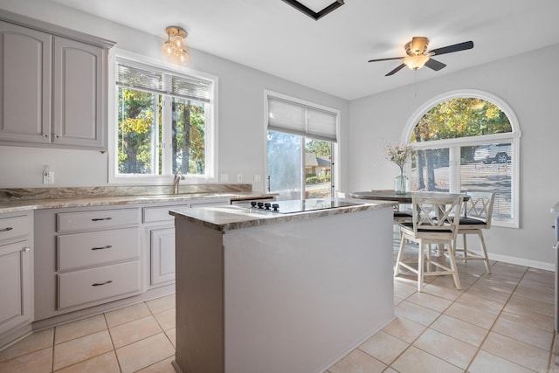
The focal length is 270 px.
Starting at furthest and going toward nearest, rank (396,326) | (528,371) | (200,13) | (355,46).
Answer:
(355,46), (200,13), (396,326), (528,371)

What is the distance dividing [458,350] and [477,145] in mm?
3074

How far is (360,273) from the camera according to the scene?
1.81 metres

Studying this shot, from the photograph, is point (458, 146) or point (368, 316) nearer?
point (368, 316)

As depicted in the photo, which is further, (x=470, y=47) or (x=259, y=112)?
(x=259, y=112)

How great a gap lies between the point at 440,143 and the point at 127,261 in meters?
4.30

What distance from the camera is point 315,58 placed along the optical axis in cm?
349

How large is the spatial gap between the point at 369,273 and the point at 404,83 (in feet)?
11.9

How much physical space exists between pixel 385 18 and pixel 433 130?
2201 mm

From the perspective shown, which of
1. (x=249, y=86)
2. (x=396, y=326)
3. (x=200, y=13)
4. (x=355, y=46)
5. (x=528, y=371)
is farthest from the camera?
(x=249, y=86)

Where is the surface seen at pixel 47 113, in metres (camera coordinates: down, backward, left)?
(-0.57, -2.13, 1.83)

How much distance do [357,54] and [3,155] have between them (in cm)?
369

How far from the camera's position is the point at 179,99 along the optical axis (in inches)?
125

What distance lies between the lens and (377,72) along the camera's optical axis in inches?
156

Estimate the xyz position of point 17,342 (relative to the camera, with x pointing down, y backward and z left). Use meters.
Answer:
(1.04, -1.80, 1.74)

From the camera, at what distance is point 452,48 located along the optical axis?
104 inches

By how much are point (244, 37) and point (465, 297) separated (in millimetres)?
3419

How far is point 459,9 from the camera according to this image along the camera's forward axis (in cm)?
247

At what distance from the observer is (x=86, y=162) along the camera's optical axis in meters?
2.52

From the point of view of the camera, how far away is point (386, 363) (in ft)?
5.21

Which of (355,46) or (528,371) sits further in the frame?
(355,46)

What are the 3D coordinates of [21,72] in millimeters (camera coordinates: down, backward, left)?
(-850, -2023, 1931)

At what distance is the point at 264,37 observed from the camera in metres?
3.00
